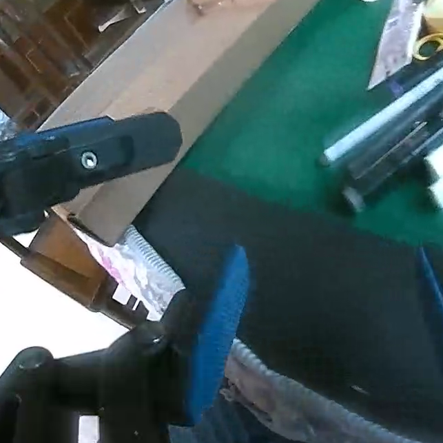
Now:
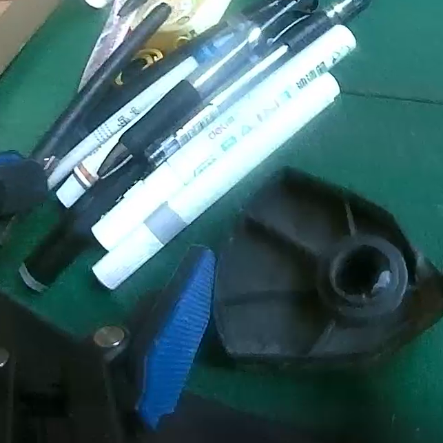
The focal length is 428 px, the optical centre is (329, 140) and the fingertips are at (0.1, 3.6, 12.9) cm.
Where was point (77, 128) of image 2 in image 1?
[393, 87]
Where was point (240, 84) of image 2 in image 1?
out of view
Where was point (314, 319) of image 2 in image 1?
out of view
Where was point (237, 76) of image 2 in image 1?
out of view
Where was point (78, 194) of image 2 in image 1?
[412, 131]
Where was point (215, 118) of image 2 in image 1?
out of view
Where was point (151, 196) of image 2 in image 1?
out of view
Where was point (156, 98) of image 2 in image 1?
out of view
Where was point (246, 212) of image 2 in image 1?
out of view
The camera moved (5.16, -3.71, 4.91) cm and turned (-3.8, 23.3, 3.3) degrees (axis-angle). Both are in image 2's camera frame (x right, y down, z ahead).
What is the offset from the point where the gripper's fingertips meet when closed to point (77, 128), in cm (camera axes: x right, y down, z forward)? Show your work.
Match in image 1: (393, 87)
Lens distortion: too large to triangulate
Depth ~ 15.5 cm
Right of the camera ~ -10.5 cm
Down from the camera ~ -0.5 cm
From the fingertips = (right, down, depth) - fingertips = (-10.5, -0.5, 15.5) - (0.1, 3.6, 12.9) = (-10.6, -4.1, 2.6) cm
Between the fingers? no
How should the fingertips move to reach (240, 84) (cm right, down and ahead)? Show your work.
Match in image 1: out of view, so can't triangulate
Depth ~ 16.2 cm
Right of the camera ~ -3.5 cm
Down from the camera ~ -2.2 cm
From the fingertips = (right, down, depth) - fingertips = (-3.5, -2.2, 16.2) - (0.1, 3.6, 12.9) = (-3.6, -5.8, 3.3) cm
Between the fingers? no
